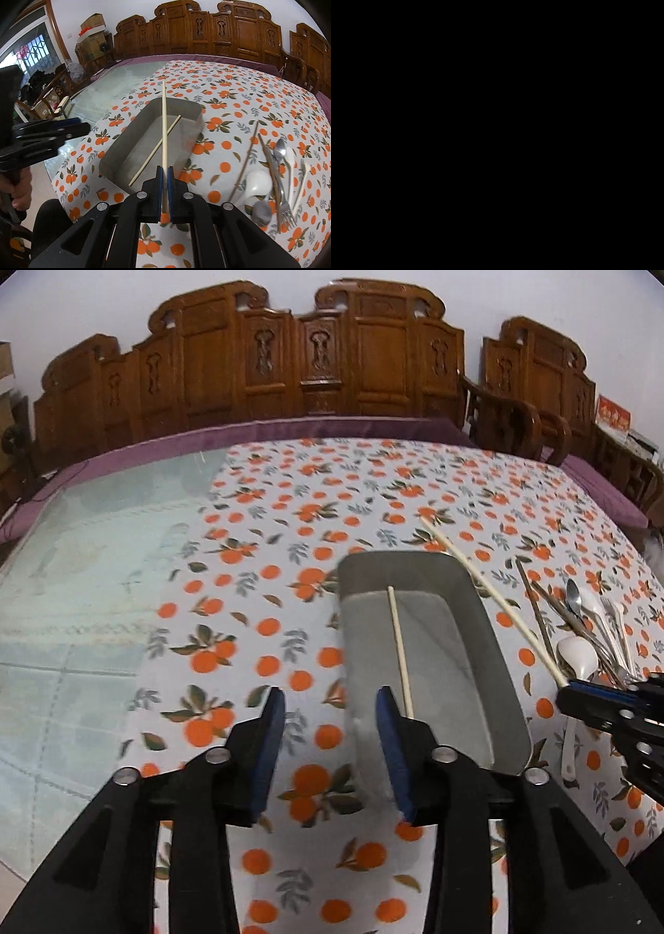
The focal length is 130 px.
Input: what depth is the point at (245, 234) at
In m, please. Return JSON.
Output: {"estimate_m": 0.044}
Input: What depth would a depth sensor at the camera report for the point at (233, 155) in m? Return JSON.
Output: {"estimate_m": 0.215}
Input: Between the point at (212, 128) and the point at (63, 193), how far is it in m? Return JSON.
Output: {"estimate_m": 0.406}
Input: The point at (204, 51) and the point at (166, 81): which of them is farther from the lens? Return JSON.
Output: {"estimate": "point at (204, 51)"}
Input: Depth to the point at (212, 128), please. In m, please. Return JSON.
Output: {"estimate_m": 0.266}
Input: As seen in the photo, which lies farther from the camera: the point at (63, 193) or the point at (247, 69)? Return JSON.
Output: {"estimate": "point at (247, 69)"}
